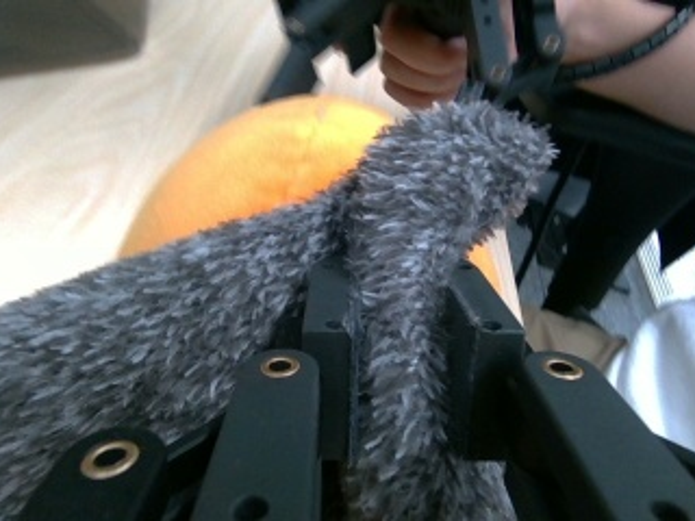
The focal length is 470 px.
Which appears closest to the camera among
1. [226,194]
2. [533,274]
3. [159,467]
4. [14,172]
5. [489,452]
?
[159,467]

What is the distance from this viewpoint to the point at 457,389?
0.080 meters

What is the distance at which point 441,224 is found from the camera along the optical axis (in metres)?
0.089

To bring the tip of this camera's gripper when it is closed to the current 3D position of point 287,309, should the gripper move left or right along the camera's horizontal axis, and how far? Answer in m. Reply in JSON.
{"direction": "left", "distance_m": 0.022}

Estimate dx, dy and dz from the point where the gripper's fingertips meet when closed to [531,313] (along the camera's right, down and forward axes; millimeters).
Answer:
(140, 36, 272)

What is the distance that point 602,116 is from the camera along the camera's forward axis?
340 mm

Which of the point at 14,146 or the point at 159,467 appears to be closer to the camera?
the point at 159,467

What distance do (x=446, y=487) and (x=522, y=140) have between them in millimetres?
67

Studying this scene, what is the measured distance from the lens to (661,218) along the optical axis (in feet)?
1.468

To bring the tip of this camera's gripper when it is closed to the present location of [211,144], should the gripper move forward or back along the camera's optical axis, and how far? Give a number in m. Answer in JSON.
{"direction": "forward", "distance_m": 0.027}

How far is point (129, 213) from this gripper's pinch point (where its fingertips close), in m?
0.164

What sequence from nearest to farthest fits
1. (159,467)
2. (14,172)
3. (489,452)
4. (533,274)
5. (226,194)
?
(159,467), (489,452), (226,194), (14,172), (533,274)

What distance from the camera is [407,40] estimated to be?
231mm

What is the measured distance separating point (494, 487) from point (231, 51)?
366mm

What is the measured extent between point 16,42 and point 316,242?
303 millimetres

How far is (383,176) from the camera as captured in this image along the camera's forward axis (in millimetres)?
91

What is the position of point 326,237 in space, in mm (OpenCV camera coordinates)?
(-4, -5, 96)

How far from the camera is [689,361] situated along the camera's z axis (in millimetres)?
305

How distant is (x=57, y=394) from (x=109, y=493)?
0.120 ft

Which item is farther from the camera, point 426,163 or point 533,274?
point 533,274

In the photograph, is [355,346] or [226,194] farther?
[226,194]

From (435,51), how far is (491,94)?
73 millimetres

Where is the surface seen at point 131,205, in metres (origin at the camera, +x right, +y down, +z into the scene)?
(-0.106, -0.027, 0.230)

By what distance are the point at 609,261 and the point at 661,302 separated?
41.39 inches

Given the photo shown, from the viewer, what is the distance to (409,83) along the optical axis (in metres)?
0.252

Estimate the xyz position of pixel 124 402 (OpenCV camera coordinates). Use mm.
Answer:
(-39, 25, 83)

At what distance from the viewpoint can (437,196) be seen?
0.089 m
